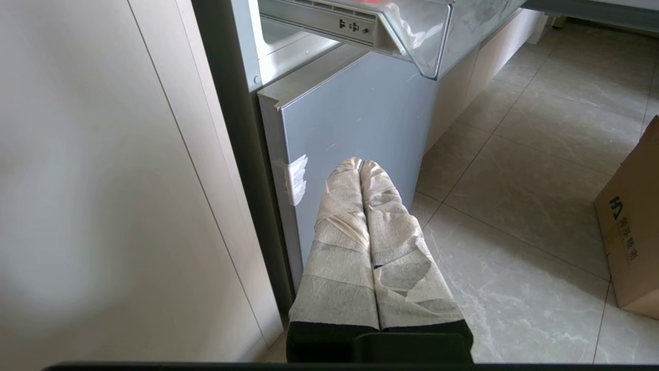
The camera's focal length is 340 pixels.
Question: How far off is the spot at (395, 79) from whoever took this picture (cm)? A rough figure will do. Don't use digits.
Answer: sixty-seven centimetres

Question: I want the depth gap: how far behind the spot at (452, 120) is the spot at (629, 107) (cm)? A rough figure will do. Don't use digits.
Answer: thirty centimetres

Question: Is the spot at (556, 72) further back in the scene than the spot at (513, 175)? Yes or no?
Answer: yes

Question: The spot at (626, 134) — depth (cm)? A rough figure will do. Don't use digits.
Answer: one hundred sixty-nine centimetres

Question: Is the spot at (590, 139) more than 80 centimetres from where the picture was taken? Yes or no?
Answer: yes

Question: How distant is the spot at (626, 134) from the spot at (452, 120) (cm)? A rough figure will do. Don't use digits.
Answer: ninety-four centimetres

